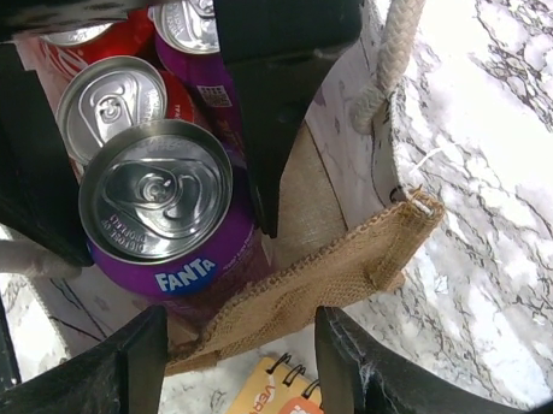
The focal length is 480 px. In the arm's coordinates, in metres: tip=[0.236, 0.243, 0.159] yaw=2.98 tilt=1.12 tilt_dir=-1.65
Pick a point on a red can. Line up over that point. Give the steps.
Red can: at (123, 100)
Where the gripper would land: (290, 341)
Offset right in the picture ≈ -0.059 m
Offset up in the picture ≈ 0.100 m
Picture right, in the arm's axes = (cos(yaw), sin(yaw)) = (cos(2.98), sin(2.98)) = (-0.987, 0.161)
Picture up, in the arm's axes = (-sin(yaw), cos(yaw)) = (-0.161, -0.987)
Move = offset right × picture right + offset up × picture up = -0.059 × (-0.987, 0.161) + 0.100 × (-0.161, -0.987) = (0.042, -0.108) m
Goal = tip + move = (0.236, 0.243) + (0.042, -0.108) = (0.278, 0.135) m
Length of the move = √(0.042² + (-0.108)²) = 0.116 m
Lined up before the move (within 0.02 m)? 0.116 ≥ 0.02, so no
